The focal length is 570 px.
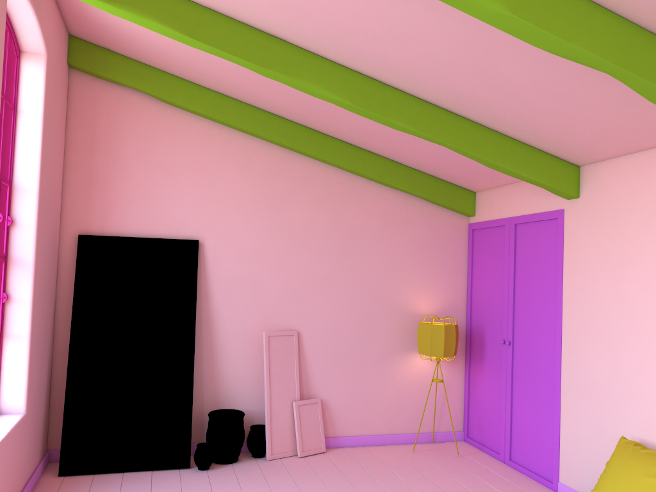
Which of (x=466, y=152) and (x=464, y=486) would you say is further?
(x=464, y=486)

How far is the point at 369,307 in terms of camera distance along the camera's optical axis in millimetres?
6430

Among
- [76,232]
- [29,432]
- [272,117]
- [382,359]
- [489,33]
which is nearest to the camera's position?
[489,33]

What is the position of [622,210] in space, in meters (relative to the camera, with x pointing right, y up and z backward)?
(2.36, 0.34, -4.56)

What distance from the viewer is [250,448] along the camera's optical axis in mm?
5769

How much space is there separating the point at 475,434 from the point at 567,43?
4.84m

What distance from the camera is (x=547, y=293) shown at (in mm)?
5413

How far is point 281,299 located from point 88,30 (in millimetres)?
3209

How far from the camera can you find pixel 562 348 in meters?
5.16

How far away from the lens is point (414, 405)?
6547mm

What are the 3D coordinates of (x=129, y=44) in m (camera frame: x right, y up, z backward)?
(-1.85, 1.94, -5.31)

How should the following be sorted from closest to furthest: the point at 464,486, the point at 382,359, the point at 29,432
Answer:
the point at 29,432, the point at 464,486, the point at 382,359

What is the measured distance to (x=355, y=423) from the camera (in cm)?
634

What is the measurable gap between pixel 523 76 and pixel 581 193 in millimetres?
1647

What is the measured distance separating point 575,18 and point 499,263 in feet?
11.9

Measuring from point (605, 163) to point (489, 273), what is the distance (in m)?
1.98

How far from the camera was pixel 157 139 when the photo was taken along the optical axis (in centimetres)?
583

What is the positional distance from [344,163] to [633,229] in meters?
2.97

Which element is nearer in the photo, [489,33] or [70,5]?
[489,33]

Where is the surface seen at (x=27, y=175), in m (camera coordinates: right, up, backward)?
(-2.39, 0.62, -4.53)

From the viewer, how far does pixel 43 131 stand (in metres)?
4.59

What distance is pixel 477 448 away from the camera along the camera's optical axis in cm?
640

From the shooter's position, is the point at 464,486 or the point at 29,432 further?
the point at 464,486
